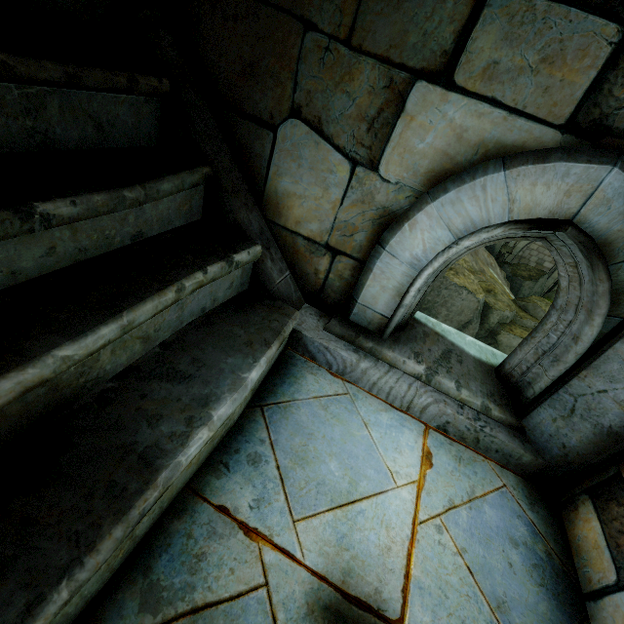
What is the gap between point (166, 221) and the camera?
56.3 inches

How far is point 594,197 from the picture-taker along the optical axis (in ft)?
4.02

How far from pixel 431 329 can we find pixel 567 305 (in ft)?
2.47

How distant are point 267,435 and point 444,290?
1426 cm

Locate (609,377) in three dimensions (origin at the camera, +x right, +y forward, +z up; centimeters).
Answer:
(128, 134, -28)

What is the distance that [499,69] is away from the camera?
1.20 m

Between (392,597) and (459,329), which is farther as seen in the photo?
(459,329)

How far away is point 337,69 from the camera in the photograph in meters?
1.40

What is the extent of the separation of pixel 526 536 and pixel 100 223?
7.11 ft

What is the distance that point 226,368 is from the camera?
50.0 inches

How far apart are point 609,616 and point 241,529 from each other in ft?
4.52

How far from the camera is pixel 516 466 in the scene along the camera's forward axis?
1616 millimetres

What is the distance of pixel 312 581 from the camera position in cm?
103

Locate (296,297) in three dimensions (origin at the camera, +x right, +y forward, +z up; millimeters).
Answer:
(-93, 1921, 87)

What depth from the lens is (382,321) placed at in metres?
1.85

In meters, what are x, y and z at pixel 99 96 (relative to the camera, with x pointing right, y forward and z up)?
(-0.81, 1.19, 0.83)

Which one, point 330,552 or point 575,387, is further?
point 575,387

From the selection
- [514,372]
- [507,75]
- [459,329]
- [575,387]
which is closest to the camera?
[507,75]

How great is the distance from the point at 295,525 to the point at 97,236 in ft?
4.20

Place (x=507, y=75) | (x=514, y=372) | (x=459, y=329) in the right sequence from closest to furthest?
(x=507, y=75) → (x=514, y=372) → (x=459, y=329)

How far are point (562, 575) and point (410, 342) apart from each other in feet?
3.89

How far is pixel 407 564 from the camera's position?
1151 mm

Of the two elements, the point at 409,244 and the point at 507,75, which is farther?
the point at 409,244
